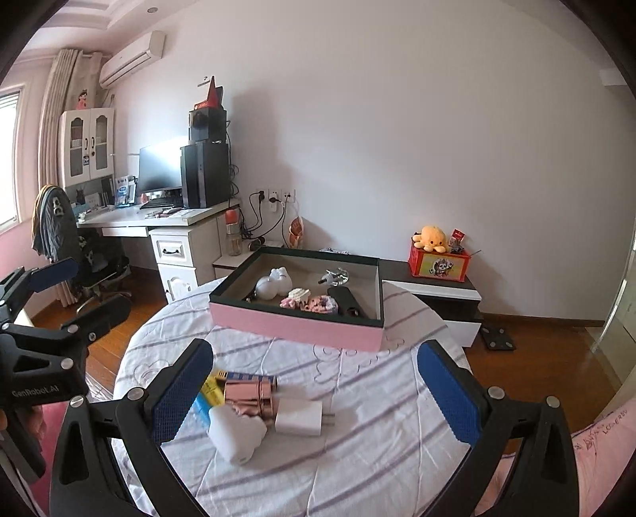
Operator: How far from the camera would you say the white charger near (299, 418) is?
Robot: 22.8 cm
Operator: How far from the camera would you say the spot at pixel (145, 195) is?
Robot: 158.0 cm
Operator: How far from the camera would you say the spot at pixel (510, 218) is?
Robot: 116.5 cm
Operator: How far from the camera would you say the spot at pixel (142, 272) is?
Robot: 200.9 cm
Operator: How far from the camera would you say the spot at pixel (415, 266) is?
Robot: 124.3 cm
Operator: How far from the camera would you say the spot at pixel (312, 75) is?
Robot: 109.1 cm
